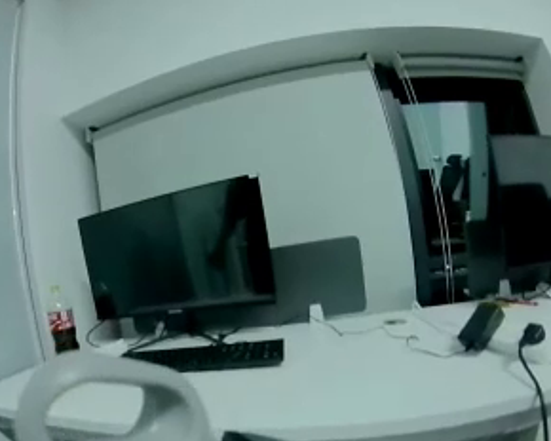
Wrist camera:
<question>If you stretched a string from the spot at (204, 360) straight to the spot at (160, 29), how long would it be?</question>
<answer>51.8 inches.</answer>
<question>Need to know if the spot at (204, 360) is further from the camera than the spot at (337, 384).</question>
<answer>Yes.</answer>
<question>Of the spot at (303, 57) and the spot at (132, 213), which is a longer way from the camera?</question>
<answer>The spot at (303, 57).</answer>
